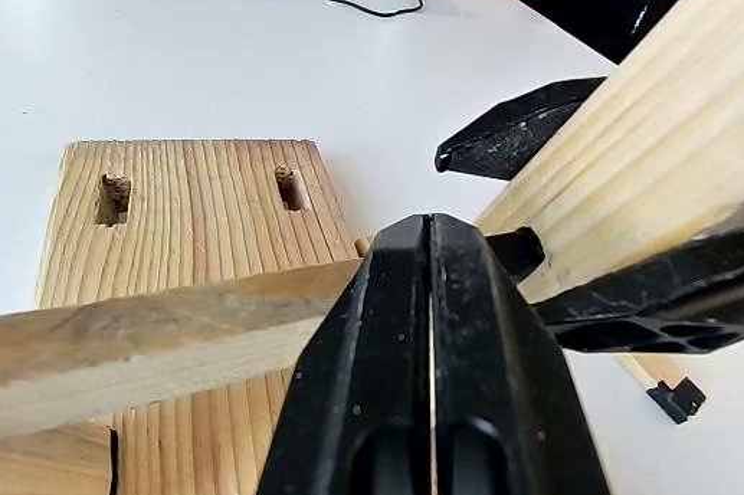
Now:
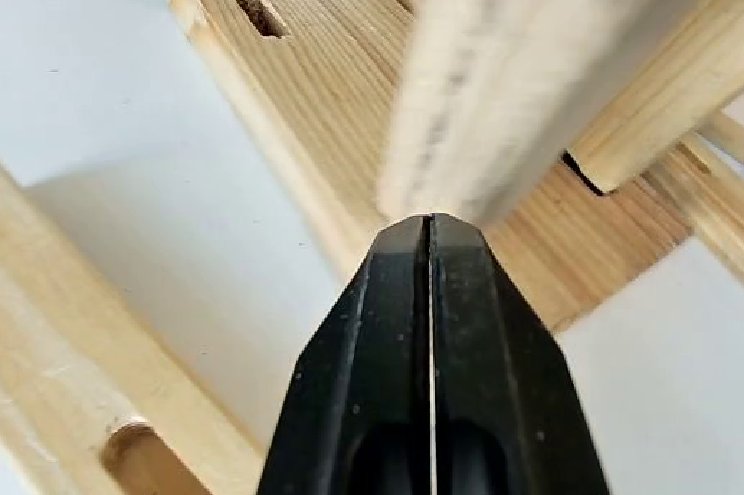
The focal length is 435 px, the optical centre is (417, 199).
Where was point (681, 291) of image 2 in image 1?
out of view
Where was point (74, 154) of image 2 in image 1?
out of view
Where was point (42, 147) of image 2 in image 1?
out of view
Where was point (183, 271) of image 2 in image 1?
out of view
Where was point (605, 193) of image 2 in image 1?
hidden
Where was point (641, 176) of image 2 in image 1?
hidden
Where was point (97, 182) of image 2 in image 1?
out of view
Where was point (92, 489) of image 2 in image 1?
out of view
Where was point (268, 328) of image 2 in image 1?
out of view
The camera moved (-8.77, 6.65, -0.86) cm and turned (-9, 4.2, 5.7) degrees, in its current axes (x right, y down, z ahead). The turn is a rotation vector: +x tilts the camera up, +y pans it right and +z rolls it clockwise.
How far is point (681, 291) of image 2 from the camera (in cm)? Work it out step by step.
In image 1: out of view, so can't triangulate
Depth by eye: about 18.9 cm
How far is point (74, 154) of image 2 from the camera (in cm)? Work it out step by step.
In image 1: out of view, so can't triangulate
Depth by eye: about 15.6 cm
